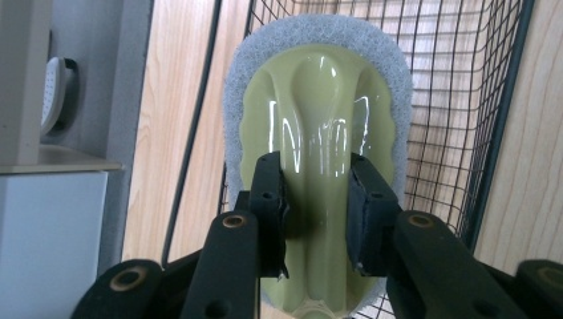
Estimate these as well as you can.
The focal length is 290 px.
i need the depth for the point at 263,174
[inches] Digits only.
3.4

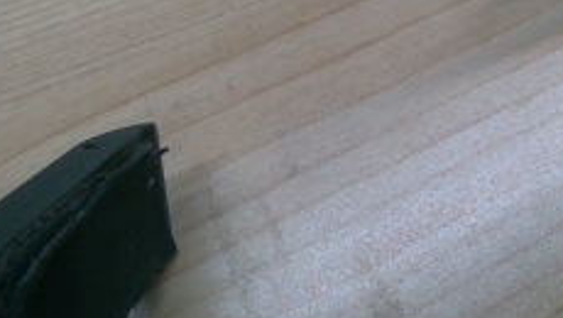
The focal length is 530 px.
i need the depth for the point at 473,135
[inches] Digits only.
3.9

